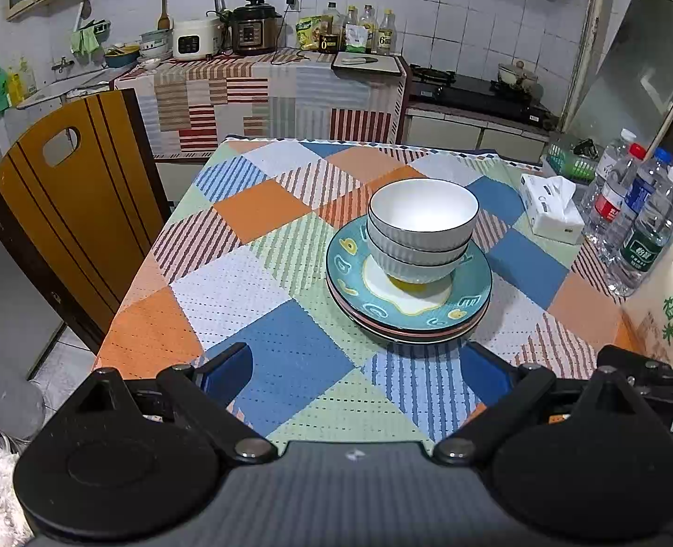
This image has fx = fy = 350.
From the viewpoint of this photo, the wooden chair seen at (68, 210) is 47 cm away.
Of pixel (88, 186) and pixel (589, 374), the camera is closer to pixel (589, 374).
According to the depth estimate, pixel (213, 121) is 137 cm from the camera.
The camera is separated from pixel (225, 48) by 141 cm.
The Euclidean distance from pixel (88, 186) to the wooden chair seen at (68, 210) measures 7 cm.
